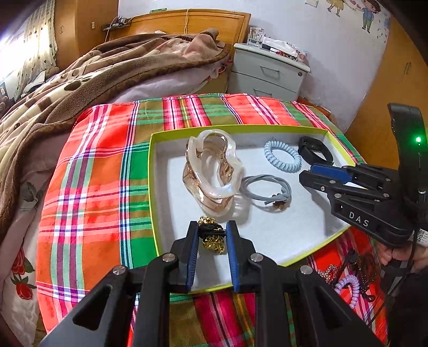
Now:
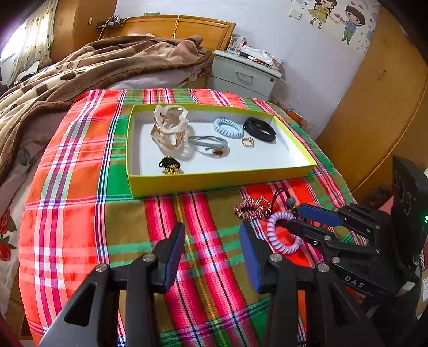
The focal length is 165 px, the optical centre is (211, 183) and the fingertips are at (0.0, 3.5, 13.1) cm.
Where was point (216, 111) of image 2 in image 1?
[264, 133]
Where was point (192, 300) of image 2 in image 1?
out of view
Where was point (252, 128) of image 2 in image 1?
[310, 153]
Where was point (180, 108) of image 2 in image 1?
[221, 136]
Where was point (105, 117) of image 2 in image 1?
[114, 148]
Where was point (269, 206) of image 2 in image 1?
[336, 274]
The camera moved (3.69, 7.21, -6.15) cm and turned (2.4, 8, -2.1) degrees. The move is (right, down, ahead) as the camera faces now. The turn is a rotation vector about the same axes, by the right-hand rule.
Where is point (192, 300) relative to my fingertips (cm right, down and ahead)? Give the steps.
In image 1: out of view, so can't triangulate
Estimated depth: about 11.3 cm
Right of the camera: about -1.6 cm
Down from the camera: about 9.9 cm
From the fingertips = (right, down, depth) - fingertips = (-1.6, 9.9, 11.3) - (0.0, 3.5, 13.1) = (-1.6, 6.4, -1.8) cm
Would the fingertips close on that exact spot? no
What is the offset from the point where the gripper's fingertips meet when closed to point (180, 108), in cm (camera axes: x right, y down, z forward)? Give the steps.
In image 1: (221, 136)
Lens distortion: too large to triangulate
Estimated depth: about 23.1 cm
Right of the camera: about -4.8 cm
Down from the camera: about -11.6 cm
From the fingertips = (right, down, depth) - fingertips = (-4.8, -11.6, 23.1) - (0.0, 3.5, 13.1) = (-4.8, -15.1, 10.0) cm
Would the fingertips close on that exact spot? no
